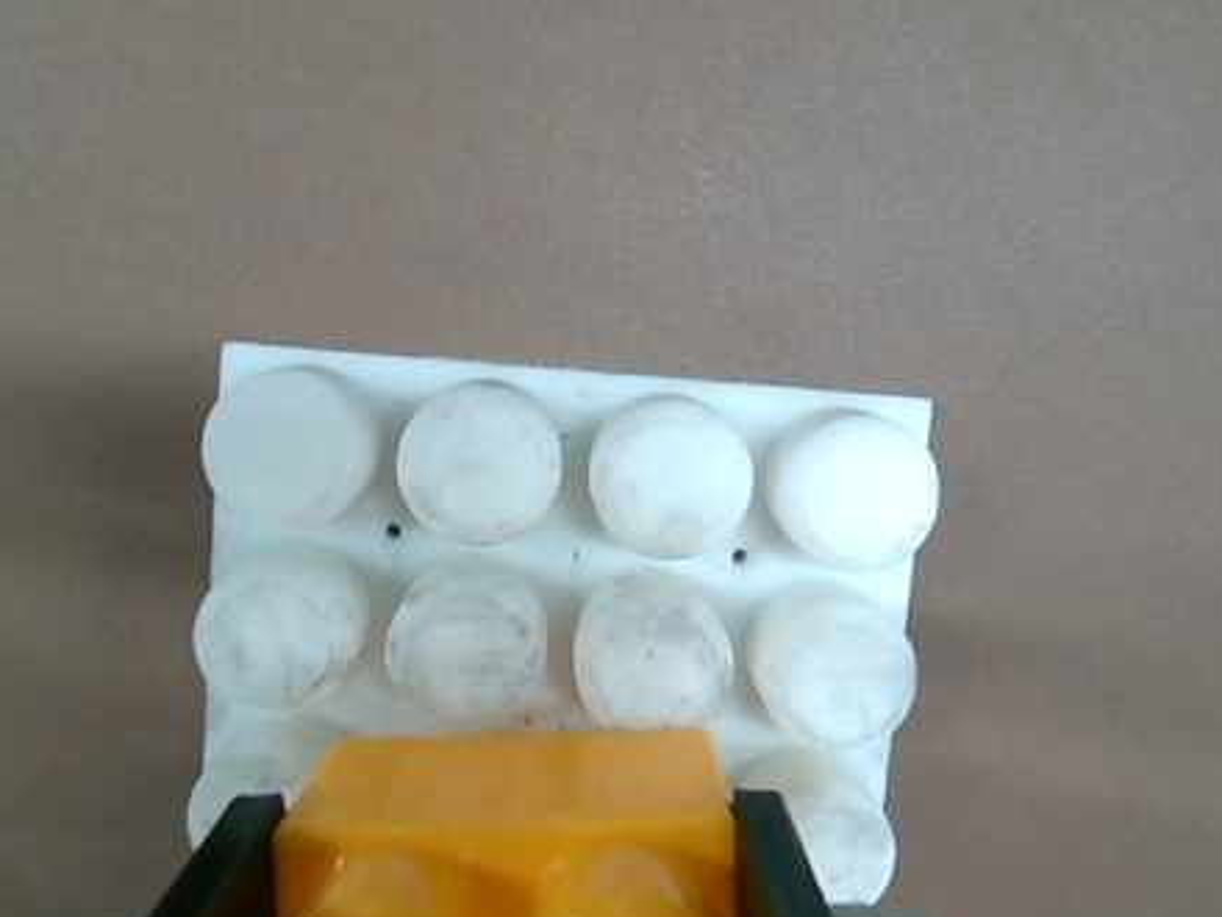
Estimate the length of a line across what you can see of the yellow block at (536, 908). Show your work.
True size ≈ 6.0 cm
Edges: (276, 908), (737, 908)
Apparent size = 737 − 276 = 461 px
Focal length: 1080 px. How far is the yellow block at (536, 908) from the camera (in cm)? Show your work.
Distance = focal length × true size ÷ apparent size = 1080 × 6.0 ÷ 461 = 14.1 cm
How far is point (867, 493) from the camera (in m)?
0.178
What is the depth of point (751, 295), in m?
0.196
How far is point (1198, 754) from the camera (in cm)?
20.8
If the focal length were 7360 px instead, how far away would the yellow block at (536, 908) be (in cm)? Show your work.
Distance = focal length × true size ÷ apparent size = 7360 × 6.0 ÷ 461 = 95.8 cm
